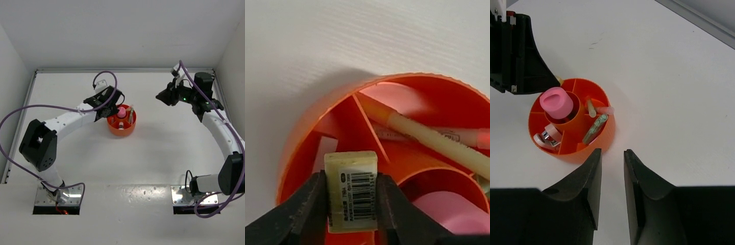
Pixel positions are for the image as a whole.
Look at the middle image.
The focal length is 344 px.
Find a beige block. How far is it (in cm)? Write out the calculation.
Location: (351, 191)
Opposite edges: (351, 151), (351, 232)
Size in the image = 232 − 151 = 81 px
Actual size ≈ 3.6 cm
Depth = focal length × actual size ÷ size in the image = 344 × 3.6 ÷ 81 = 15.3 cm
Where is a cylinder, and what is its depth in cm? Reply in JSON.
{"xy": [460, 217], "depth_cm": 13.8}
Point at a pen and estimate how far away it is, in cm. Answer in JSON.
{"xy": [478, 138], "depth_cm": 19.3}
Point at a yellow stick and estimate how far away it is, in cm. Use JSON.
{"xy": [434, 143], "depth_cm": 19.6}
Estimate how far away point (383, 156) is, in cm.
18.3
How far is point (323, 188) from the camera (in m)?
0.134
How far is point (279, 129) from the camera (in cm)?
25.3
